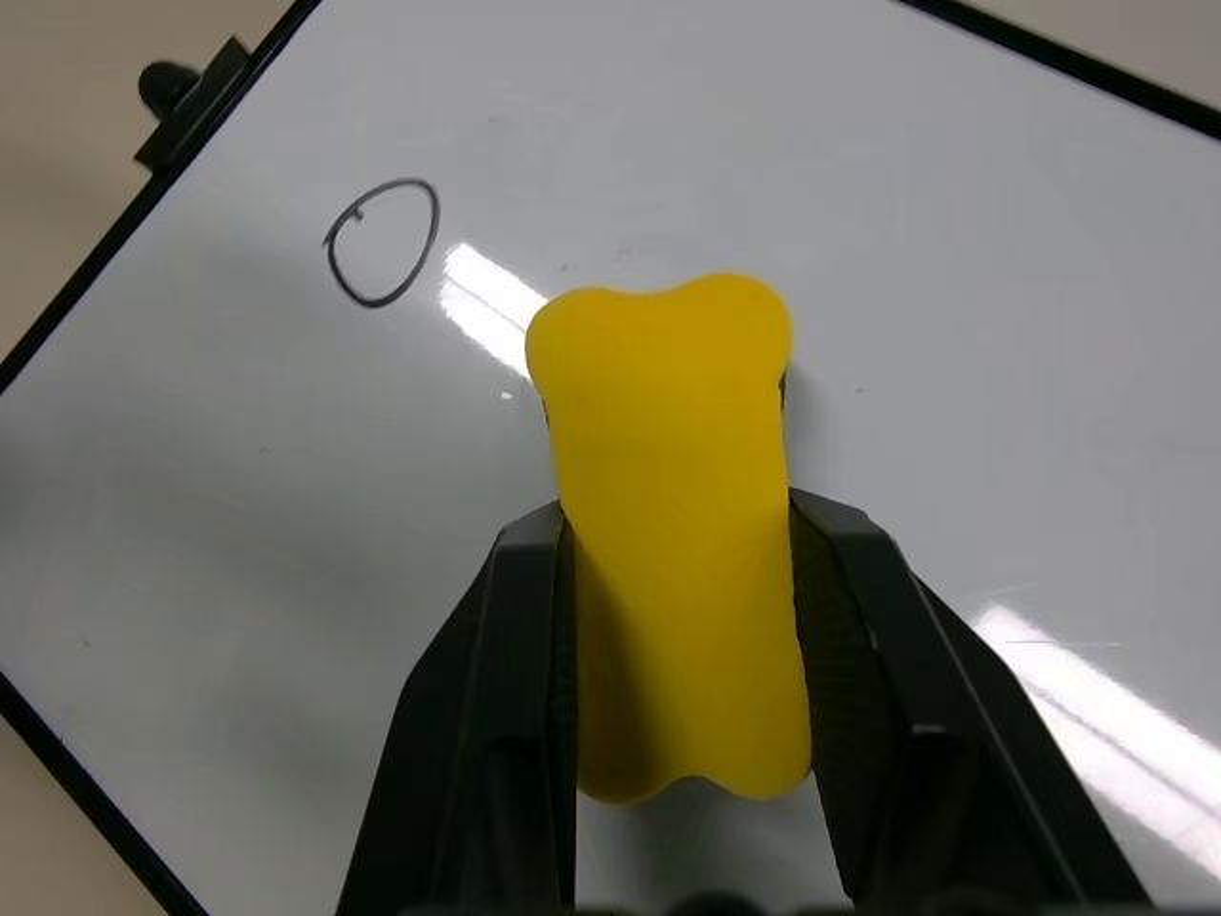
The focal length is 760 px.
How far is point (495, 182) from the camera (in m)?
0.141
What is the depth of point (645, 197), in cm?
13.4
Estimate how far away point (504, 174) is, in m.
0.141
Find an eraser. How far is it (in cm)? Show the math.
Pixel: (672, 537)
Endpoints: (656, 293), (679, 779)
Span in pixels = √((679 - 656)² + (779 - 293)²) = 487 px
Physical span ≈ 6.0 cm
Depth = focal length × physical span / span in pixels = 760 × 6.0 / 487 = 9.4 cm
